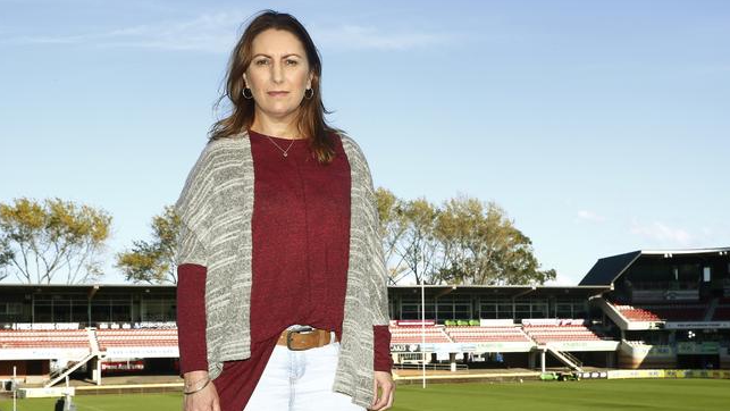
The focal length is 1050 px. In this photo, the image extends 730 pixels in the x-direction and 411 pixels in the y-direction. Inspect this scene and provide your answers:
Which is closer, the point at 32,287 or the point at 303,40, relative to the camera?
the point at 303,40

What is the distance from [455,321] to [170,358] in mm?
18844

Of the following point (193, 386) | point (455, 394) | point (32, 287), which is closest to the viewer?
point (193, 386)

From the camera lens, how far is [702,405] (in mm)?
36244

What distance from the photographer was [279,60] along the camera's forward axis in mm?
3713

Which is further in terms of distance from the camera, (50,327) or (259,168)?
(50,327)

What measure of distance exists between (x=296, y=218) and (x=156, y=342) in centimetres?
5654

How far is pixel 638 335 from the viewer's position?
68428 millimetres

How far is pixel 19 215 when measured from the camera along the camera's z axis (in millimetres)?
73325

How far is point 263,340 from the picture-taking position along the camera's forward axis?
343cm

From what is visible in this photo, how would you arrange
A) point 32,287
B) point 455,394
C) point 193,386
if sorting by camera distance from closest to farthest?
point 193,386 < point 455,394 < point 32,287

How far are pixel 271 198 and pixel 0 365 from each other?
2212 inches

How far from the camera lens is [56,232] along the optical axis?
74.3 meters

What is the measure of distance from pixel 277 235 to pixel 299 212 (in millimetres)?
107

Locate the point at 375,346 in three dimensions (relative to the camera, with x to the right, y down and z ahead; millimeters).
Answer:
(36, 495, 3689)

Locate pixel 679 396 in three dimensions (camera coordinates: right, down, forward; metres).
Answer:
(12.46, 7.58, 41.74)

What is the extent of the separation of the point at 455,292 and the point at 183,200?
215 feet

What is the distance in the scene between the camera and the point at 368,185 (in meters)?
3.87

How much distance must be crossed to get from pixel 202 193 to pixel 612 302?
71.0 m

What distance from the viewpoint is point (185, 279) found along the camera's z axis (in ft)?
11.3

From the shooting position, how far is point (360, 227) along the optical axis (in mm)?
3705

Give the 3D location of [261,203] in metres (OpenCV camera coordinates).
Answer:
(-0.35, -0.01, 3.52)

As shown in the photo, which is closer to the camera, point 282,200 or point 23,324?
point 282,200
